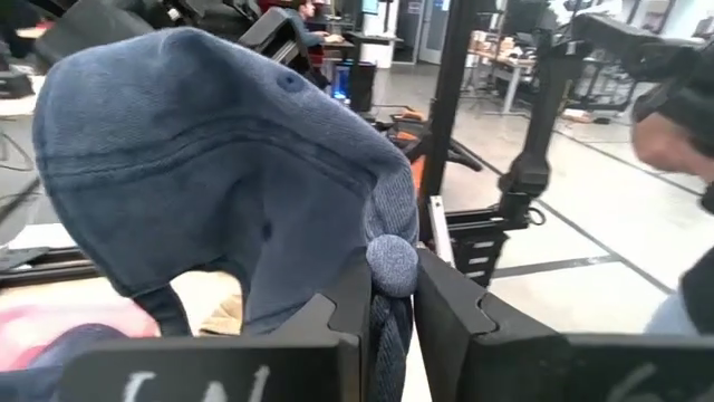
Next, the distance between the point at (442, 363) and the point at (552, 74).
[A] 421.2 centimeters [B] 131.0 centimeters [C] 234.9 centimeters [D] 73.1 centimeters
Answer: [D] 73.1 centimeters
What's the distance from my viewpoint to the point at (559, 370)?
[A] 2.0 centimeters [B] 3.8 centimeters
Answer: [B] 3.8 centimeters
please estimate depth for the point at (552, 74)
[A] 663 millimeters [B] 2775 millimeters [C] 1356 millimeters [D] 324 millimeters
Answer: [A] 663 millimeters
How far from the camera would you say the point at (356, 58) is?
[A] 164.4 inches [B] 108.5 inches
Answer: [A] 164.4 inches
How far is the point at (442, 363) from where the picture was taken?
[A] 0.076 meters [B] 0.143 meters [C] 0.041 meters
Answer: [A] 0.076 meters
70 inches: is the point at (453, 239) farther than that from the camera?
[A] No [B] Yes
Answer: [A] No
